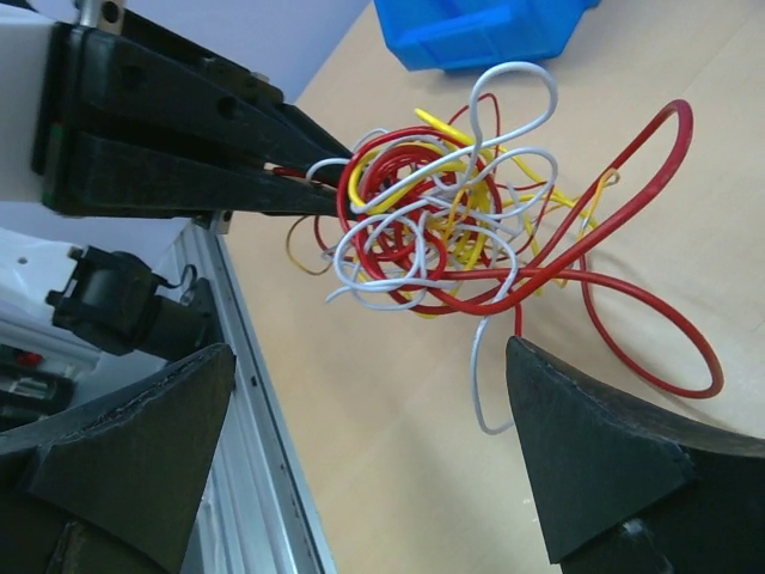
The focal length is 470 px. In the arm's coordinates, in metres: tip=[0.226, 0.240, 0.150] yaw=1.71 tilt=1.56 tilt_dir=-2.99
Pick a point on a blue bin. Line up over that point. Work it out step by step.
Blue bin: pixel (447, 35)
Spot straight below the gripper: (547, 458)
Gap right in the picture ≈ 0.022 m (measured parallel to the ground, though from here the point appears left of the landing spot)
Gap up in the picture ≈ 0.297 m
Picture right, in the arm's axes = (cos(yaw), sin(yaw)) = (cos(1.71), sin(1.71)) = (-0.139, 0.990)
Picture up, in the arm's axes = (-sin(yaw), cos(yaw)) = (-0.990, -0.139)
Move = gap right · picture right + gap up · picture up = 0.022 · (-0.139, 0.990) + 0.297 · (-0.990, -0.139) = (-0.297, -0.020) m
Goal = tip + move = (0.226, 0.240) + (-0.297, -0.020) = (-0.071, 0.220) m
Length of the move = √((-0.297)² + (-0.020)²) = 0.298 m
Lined up before the move (within 0.02 m)? 0.298 ≥ 0.02, so no
